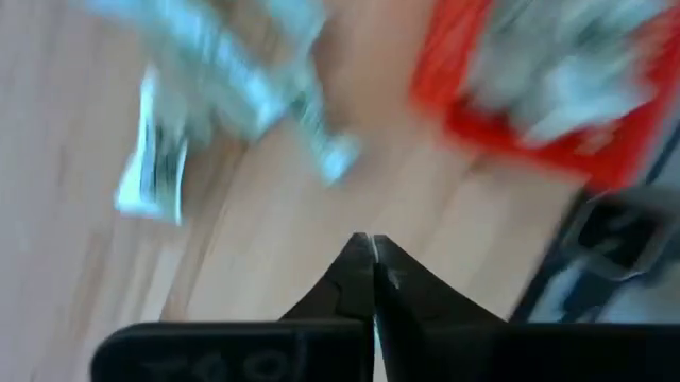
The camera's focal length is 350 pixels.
Q: From this vantage point, how far off is point (386, 187)? Use a full sentence.
A: Judging by eye, point (386, 187) is 0.187 m from the camera.
Q: From this vantage point, how far off is point (241, 17)? Use a full sentence.
A: Judging by eye, point (241, 17) is 0.143 m from the camera.
Q: From this vantage point, how far off is point (26, 290)? Use a full sentence.
A: Judging by eye, point (26, 290) is 0.149 m from the camera.
Q: From this vantage point, how far off is point (614, 64)? Use a full sentence.
A: Judging by eye, point (614, 64) is 0.140 m from the camera.
Q: From this vantage point, how far off is point (426, 208)? Use a full sentence.
A: Judging by eye, point (426, 208) is 0.199 m from the camera.
Q: From this vantage point, how far off is point (661, 58)? Use a full sentence.
A: Judging by eye, point (661, 58) is 0.153 m from the camera.
Q: how far away is point (209, 360) from the camera in this shot
Use a full sentence.
A: The estimated depth of point (209, 360) from the camera is 0.036 m.
Q: How far would I have to move to get from point (386, 187) to point (661, 58) in a straight line? Use a full sentence.
A: From point (386, 187) to point (661, 58) it is 0.137 m.
